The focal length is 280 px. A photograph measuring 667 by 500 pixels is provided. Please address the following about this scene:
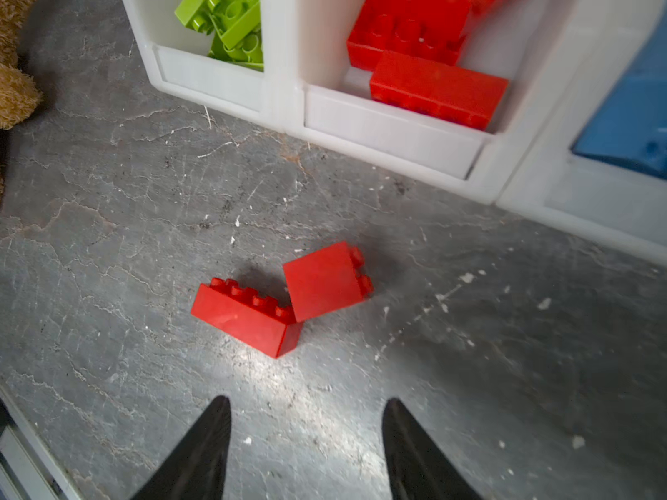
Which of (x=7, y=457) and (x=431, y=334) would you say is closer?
(x=431, y=334)

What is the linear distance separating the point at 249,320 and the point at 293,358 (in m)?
0.043

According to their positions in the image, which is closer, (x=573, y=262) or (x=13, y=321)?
(x=573, y=262)

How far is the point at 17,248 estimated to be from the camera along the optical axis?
0.259m

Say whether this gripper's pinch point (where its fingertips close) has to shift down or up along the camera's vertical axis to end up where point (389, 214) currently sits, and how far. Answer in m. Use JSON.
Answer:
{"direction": "up", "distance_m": 0.071}

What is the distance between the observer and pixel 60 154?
0.259 metres

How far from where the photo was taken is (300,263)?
153mm

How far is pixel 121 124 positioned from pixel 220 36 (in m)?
0.140

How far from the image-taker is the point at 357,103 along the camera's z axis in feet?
0.467

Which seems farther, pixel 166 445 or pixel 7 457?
pixel 7 457

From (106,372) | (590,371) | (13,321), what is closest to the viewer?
(590,371)

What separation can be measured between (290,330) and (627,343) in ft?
0.540

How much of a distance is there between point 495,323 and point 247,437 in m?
0.165

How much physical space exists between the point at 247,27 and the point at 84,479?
336 mm

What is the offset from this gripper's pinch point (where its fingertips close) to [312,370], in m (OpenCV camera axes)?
(-0.008, 0.020, 0.082)

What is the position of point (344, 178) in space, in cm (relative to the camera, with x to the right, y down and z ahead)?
(0.6, -4.4, 18.6)

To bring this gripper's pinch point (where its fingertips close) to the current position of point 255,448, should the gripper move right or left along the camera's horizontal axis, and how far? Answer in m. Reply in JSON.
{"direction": "left", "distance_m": 0.044}

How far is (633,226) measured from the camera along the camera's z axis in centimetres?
11.9

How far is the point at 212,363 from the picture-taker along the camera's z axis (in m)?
0.193

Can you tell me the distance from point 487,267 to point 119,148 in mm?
304

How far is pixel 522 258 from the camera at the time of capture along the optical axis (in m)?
0.158

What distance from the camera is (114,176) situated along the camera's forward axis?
0.236 metres

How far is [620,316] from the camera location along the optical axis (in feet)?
0.479

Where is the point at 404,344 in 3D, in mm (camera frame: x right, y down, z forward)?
(40, 51, 166)

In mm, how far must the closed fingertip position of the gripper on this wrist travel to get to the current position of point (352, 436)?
90

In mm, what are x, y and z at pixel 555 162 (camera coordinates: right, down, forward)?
(86, -32, 116)

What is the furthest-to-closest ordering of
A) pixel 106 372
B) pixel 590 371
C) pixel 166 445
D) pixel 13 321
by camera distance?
pixel 13 321
pixel 106 372
pixel 166 445
pixel 590 371
